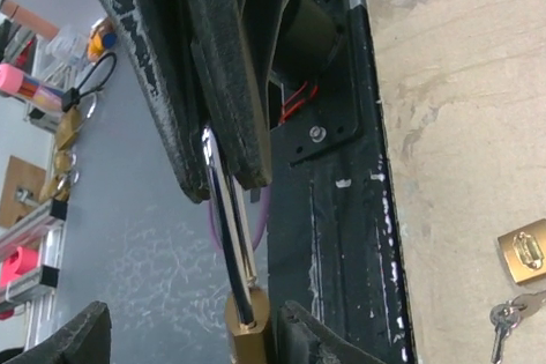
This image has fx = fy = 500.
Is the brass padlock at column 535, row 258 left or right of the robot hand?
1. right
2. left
1.
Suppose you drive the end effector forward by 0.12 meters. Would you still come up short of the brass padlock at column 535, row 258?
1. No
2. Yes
1.
